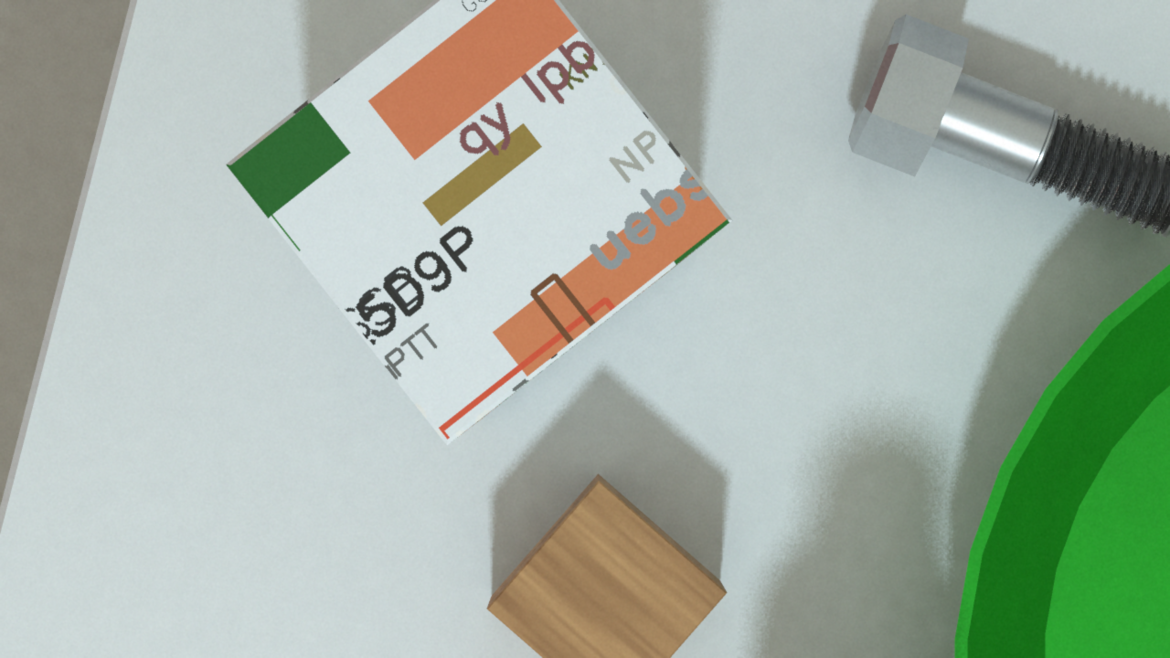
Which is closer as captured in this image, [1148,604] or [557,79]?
[557,79]

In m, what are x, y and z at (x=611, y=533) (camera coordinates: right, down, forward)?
(0.006, 0.048, 0.771)

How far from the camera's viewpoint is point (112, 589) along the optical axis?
811 mm

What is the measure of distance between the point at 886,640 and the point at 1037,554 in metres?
0.045

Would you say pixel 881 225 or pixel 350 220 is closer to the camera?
pixel 350 220

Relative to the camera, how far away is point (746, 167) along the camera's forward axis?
2.663 feet

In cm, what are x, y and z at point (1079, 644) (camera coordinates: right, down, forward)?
(12.2, 7.8, 80.7)

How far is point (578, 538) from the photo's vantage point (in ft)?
2.530

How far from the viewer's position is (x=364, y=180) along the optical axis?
0.618 m

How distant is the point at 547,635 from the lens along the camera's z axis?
771 mm

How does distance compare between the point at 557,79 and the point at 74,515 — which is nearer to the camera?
the point at 557,79

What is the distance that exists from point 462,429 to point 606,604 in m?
0.162

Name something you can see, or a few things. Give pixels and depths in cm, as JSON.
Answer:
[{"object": "box", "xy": [478, 198], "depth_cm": 61.8}, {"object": "bolt", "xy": [997, 130], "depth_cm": 78.7}]

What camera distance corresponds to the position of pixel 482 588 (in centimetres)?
81.1

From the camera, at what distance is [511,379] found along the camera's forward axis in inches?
24.33

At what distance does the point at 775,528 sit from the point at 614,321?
6.5cm

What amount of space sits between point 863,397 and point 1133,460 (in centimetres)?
6.8

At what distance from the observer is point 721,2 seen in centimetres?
81.2
